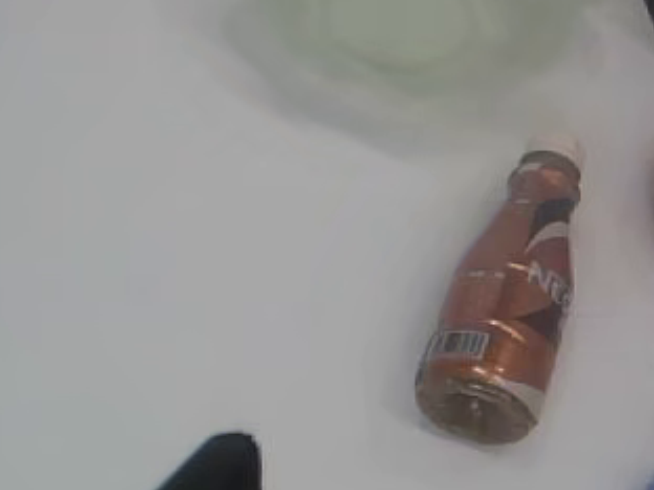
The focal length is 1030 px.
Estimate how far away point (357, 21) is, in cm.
60.4
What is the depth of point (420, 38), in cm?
60.3
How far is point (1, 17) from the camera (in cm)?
57.2
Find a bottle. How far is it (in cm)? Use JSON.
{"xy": [489, 361], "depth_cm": 43.2}
